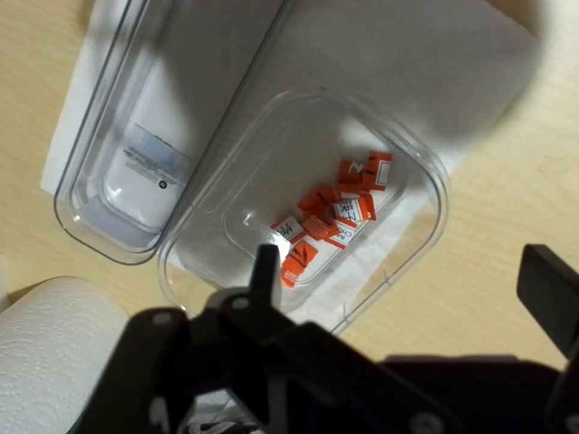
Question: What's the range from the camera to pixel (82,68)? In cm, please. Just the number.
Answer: 34.2

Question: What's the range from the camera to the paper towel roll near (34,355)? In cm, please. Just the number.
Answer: 34.0

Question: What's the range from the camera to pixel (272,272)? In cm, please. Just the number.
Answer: 13.5

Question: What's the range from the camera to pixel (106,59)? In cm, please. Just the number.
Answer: 33.5

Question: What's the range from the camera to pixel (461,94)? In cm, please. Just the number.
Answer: 29.9

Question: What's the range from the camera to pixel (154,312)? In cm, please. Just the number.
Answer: 11.0

